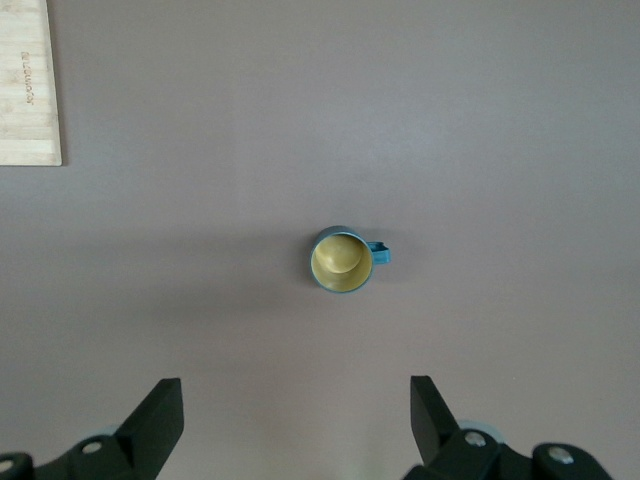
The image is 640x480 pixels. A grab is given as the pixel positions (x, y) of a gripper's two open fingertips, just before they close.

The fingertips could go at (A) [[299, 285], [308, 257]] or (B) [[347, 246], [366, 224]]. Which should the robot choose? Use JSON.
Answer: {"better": "B", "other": "finger_hits_object"}

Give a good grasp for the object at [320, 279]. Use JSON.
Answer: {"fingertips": [[353, 256], [376, 280]]}

